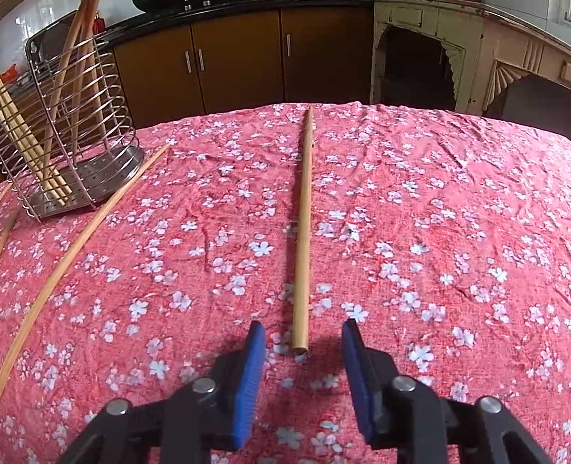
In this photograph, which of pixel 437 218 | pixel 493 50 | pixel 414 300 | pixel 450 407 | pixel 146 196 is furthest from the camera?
pixel 493 50

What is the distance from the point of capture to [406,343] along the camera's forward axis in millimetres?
113

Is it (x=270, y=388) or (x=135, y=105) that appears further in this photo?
(x=135, y=105)

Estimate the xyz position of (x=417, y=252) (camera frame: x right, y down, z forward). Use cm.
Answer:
(7.2, 1.0, 15.0)

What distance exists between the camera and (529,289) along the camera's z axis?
0.12m

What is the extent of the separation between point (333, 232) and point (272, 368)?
84 mm

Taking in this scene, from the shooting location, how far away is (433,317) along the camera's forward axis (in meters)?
0.12

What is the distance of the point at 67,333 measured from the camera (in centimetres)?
12.4

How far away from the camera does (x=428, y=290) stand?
132mm

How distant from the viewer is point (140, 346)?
0.393 ft

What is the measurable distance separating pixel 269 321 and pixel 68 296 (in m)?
0.13

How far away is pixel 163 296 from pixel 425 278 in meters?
0.14

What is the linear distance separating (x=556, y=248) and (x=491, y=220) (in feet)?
0.20

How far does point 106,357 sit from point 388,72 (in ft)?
4.13

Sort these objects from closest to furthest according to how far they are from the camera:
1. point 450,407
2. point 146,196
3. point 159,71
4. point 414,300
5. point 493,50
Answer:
point 450,407 < point 414,300 < point 146,196 < point 493,50 < point 159,71

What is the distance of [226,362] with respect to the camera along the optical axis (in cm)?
8.7

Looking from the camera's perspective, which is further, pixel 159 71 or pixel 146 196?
pixel 159 71

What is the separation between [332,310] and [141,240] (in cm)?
12.4

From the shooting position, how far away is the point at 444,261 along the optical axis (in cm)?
14.3

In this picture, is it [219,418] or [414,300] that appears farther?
[414,300]

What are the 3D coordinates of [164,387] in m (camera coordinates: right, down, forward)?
(-0.053, 0.065, 0.105)

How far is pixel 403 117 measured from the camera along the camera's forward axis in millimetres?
282

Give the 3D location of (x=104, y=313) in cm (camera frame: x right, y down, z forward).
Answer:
(-9.9, 4.1, 13.3)
